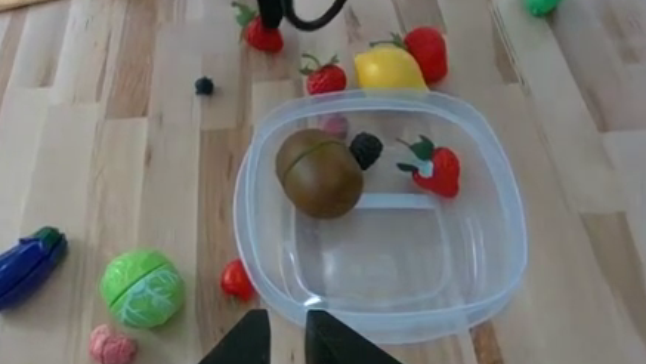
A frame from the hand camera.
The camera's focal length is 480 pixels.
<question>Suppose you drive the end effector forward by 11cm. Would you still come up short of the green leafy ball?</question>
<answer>yes</answer>
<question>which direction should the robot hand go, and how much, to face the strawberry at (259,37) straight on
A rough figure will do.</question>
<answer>It needs 1cm left and 9cm up.</answer>
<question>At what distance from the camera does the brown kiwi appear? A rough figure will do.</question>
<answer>Its depth is about 32cm.</answer>
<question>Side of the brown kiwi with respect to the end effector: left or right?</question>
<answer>Looks like right.</answer>
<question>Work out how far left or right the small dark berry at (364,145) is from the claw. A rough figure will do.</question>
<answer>Just about 7cm right.</answer>
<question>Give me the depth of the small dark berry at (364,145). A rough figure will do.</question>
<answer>Depth: 34cm.</answer>
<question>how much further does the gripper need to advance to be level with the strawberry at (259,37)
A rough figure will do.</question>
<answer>35cm in the pointing direction.</answer>
